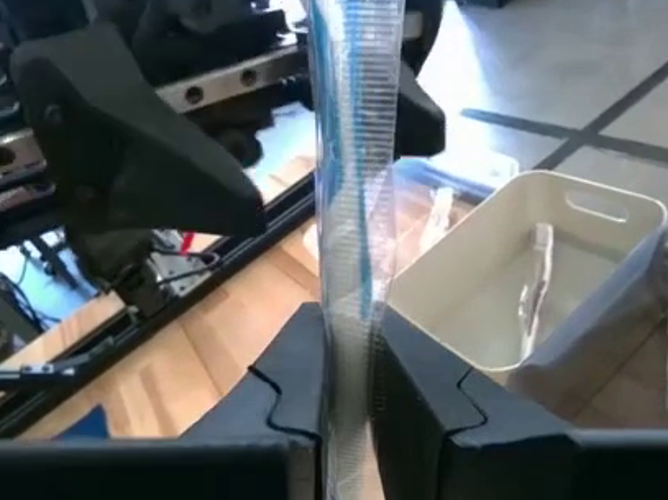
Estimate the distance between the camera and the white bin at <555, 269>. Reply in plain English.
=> Estimated at 0.487 m.
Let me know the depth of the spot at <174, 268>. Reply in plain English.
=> 0.710 m from the camera.
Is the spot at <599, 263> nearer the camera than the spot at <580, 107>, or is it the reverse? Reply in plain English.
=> The spot at <599, 263>.
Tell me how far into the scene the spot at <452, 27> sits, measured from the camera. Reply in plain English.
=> 3.264 m or so.
